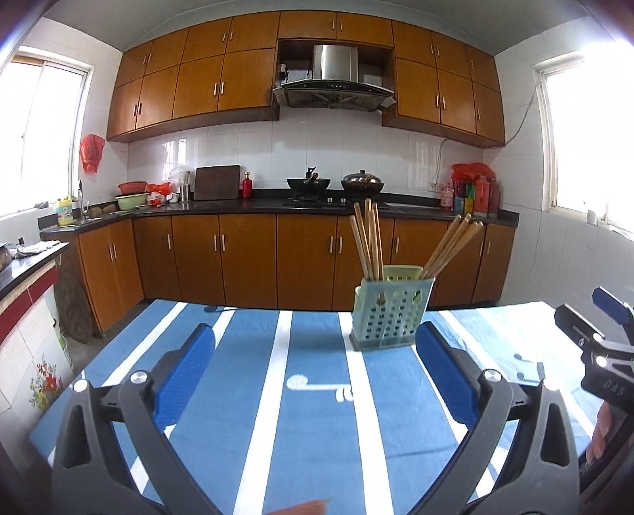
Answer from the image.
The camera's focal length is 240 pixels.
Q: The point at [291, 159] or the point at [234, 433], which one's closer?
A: the point at [234, 433]
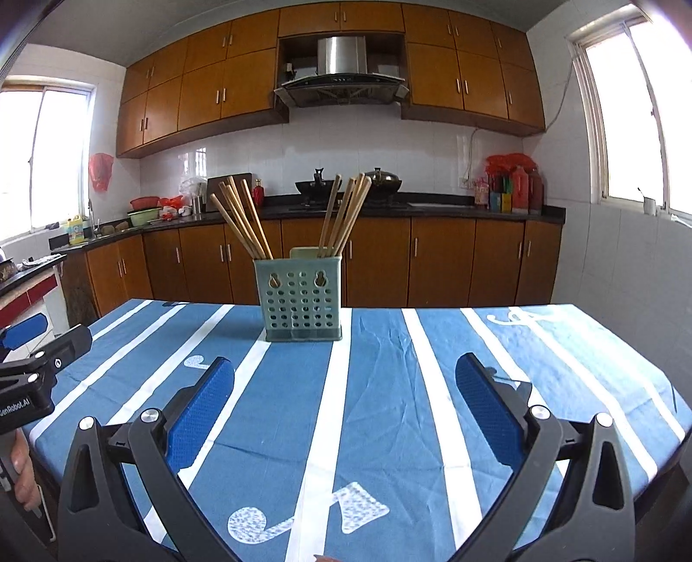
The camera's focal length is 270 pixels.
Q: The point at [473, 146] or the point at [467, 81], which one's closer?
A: the point at [467, 81]
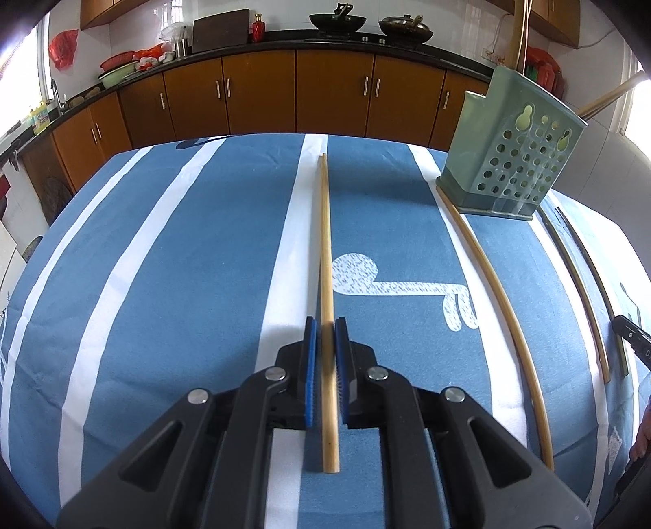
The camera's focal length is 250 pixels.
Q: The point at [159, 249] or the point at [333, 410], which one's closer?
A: the point at [333, 410]
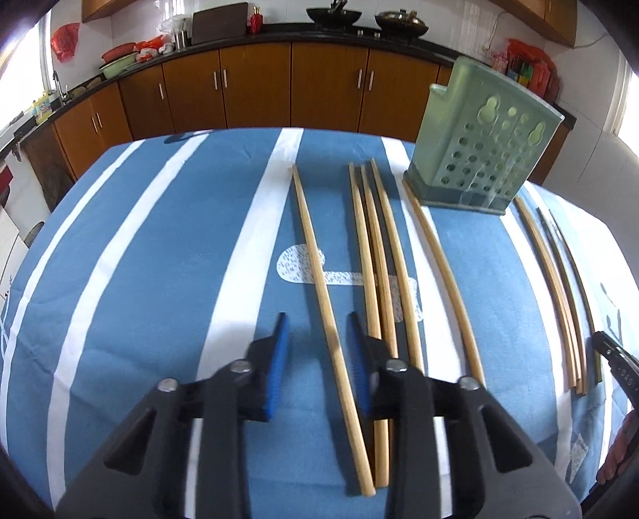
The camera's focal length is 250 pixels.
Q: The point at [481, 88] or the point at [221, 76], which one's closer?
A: the point at [481, 88]
